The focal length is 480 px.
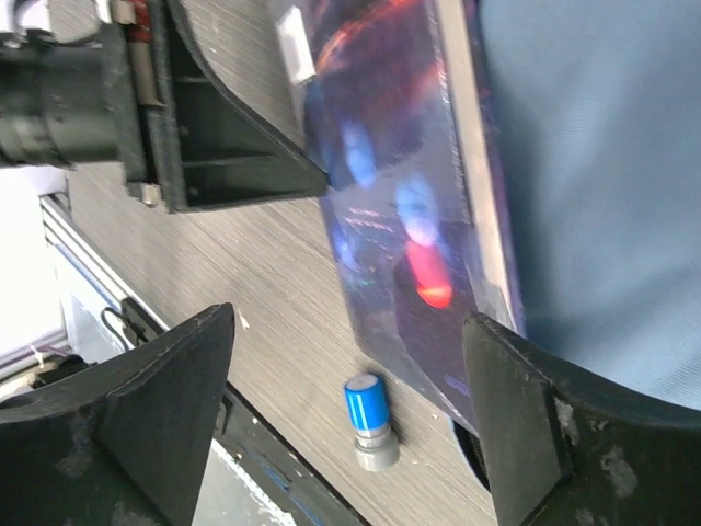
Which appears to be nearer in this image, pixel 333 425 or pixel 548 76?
pixel 548 76

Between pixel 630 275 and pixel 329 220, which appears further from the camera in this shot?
pixel 329 220

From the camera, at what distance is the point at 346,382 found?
0.342 metres

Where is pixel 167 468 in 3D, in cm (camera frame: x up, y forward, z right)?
(-4.2, 9.7, -3.8)

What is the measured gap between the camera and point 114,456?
0.250ft

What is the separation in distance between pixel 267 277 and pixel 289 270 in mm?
30

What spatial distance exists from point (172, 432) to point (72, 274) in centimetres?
67.7

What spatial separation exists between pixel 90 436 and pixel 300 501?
484 mm

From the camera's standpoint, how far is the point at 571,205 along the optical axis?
0.633ft

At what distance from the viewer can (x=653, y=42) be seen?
0.159 metres

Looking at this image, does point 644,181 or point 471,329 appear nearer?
point 471,329

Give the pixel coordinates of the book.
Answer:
[402, 186]

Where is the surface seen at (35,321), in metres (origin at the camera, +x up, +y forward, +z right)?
(-0.097, 0.780, -0.520)

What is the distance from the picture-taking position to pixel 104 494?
7.3 cm

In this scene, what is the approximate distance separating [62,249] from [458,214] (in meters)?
0.648

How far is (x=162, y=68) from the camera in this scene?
8.32 inches

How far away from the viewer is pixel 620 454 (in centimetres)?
6.0

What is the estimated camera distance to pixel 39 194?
652 mm

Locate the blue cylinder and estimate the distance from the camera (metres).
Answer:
(366, 411), 0.331 metres
